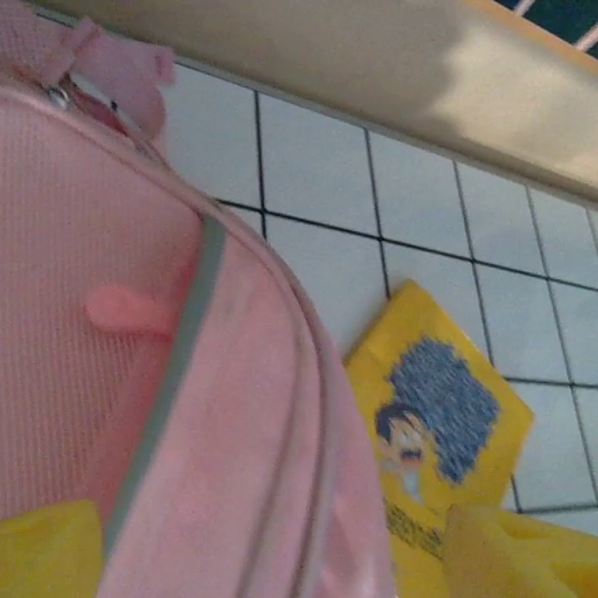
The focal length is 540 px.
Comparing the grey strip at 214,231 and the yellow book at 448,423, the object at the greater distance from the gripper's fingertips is the yellow book.
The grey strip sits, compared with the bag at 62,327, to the right in the photo.
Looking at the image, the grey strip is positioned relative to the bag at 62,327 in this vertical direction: up.
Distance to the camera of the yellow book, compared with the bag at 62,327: farther.
